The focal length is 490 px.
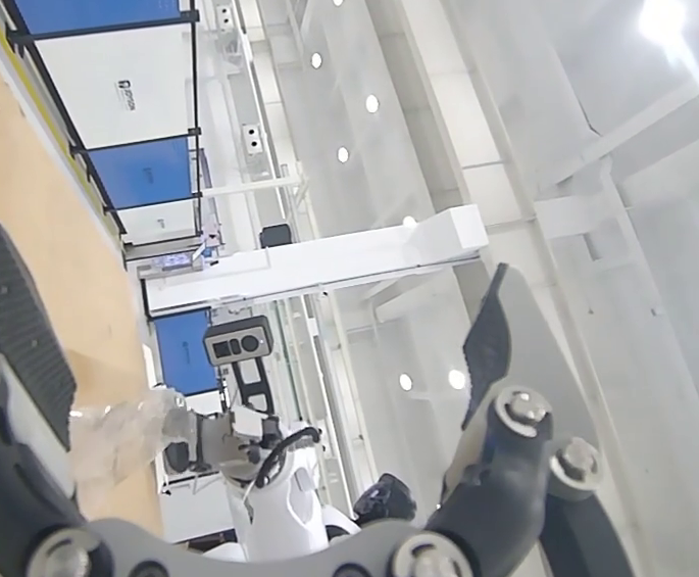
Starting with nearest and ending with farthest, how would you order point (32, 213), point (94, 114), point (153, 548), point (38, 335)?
1. point (153, 548)
2. point (38, 335)
3. point (32, 213)
4. point (94, 114)

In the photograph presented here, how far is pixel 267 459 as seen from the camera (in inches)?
17.13

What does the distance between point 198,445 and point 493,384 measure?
38.3cm

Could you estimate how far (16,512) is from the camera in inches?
2.51

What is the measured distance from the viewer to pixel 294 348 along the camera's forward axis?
25.729ft

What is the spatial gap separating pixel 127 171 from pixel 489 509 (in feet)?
14.658

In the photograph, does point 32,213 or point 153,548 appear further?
point 32,213

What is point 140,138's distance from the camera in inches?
140.43

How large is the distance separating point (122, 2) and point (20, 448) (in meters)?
3.025

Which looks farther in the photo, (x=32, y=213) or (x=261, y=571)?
(x=32, y=213)

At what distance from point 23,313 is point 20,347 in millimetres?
11

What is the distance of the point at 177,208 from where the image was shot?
482.8 cm

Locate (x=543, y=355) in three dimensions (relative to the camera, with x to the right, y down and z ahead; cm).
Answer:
(3.6, 1.2, 10.2)

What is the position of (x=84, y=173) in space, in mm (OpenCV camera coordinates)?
(-2259, -986, 3804)

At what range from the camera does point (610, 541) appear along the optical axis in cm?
8.5

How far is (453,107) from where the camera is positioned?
555.4 cm

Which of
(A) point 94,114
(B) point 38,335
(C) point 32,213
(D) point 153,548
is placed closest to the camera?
(D) point 153,548

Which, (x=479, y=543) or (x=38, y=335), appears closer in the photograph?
(x=479, y=543)

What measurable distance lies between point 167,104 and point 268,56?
16.646 ft

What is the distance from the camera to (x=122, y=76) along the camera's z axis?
9.434 ft

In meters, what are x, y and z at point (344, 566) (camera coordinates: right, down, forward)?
(-0.001, 0.035, 0.066)

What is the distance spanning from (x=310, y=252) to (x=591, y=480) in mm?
5722

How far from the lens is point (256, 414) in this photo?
432 mm
